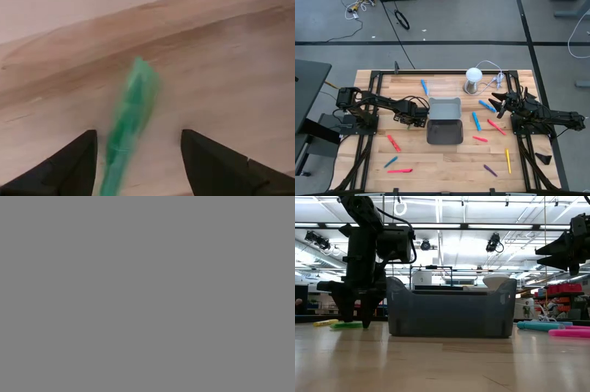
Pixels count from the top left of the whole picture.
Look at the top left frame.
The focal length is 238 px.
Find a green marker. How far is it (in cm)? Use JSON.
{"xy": [125, 135], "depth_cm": 11.1}
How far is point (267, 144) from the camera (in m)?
0.113
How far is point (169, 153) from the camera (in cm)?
11.5
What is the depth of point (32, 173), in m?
0.066
